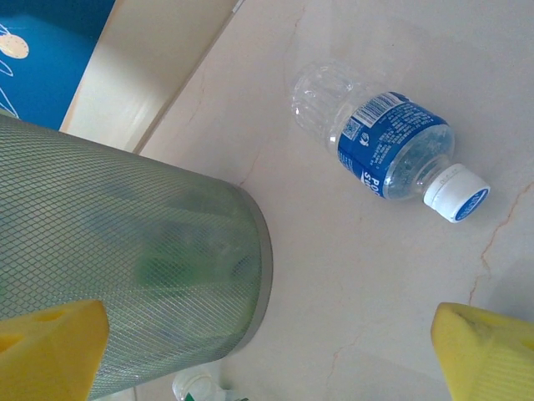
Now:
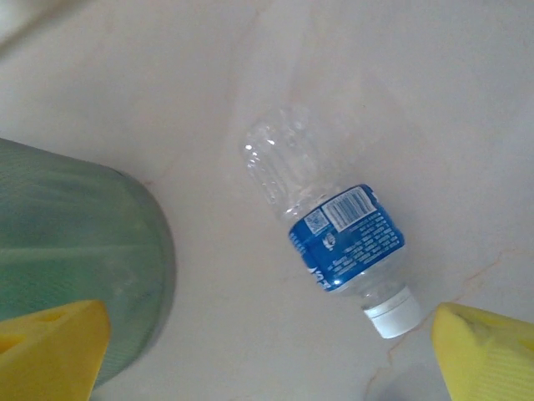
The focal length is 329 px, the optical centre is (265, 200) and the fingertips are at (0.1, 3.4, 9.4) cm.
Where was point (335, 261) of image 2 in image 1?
[373, 154]
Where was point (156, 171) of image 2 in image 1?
[245, 171]
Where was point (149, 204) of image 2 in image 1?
[244, 196]
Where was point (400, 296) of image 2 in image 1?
[451, 170]
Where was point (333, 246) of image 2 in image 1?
[368, 141]
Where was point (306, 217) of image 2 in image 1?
[343, 130]
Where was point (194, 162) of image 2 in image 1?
[270, 152]
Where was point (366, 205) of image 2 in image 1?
[393, 101]
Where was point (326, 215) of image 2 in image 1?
[357, 119]
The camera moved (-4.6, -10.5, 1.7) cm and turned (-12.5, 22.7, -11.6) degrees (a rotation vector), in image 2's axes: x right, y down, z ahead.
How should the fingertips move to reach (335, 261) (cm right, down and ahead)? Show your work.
Match in image 1: (373, 154)
Lens distortion: small
Corrected for the turn = (373, 154) rotated by (12.5, -22.7, 11.6) degrees = (256, 91)
Disparity in y = 91 - 261 = -170 px
Pixels from centre = 91 - 200 = -109 px
Depth = (focal length · move down - pixels from centre · move ahead) / disparity = (329 · (-10.5) - (-109) · 1.7) / (-170) = (-3454.5 - (-185.3)) / (-170) = -3269.2 / (-170) = 19.2 cm
Right of the camera = (x - centre x) · depth / focal length = (335 - 265) · 19.2 / 329 = 4.1 cm
Down from the camera = (y - centre y) · depth / focal length = (261 - 200) · 19.2 / 329 = 3.6 cm
Offset = (right, down, depth) - fingertips = (4.1, 3.6, 19.2) - (0.1, 3.4, 9.4) = (4.0, 0.2, 9.8) cm
Would the fingertips close on that exact spot? no
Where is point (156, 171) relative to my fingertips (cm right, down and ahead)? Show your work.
Match in image 1: (245, 171)
Lens distortion: small
Corrected for the turn = (245, 171) rotated by (12.5, -22.7, 11.6) degrees = (115, 69)
Disparity in y = 69 - 171 = -102 px
Pixels from centre = 69 - 200 = -131 px
Depth = (focal length · move down - pixels from centre · move ahead) / disparity = (329 · (-10.5) - (-131) · 1.7) / (-102) = (-3454.5 - (-222.7)) / (-102) = -3231.8 / (-102) = 31.7 cm
Right of the camera = (x - centre x) · depth / focal length = (156 - 265) · 31.7 / 329 = -10.5 cm
Down from the camera = (y - centre y) · depth / focal length = (171 - 200) · 31.7 / 329 = -2.8 cm
Offset = (right, down, depth) - fingertips = (-10.5, -2.8, 31.7) - (0.1, 3.4, 9.4) = (-10.6, -6.2, 22.3) cm
Would the fingertips close on that exact spot? no
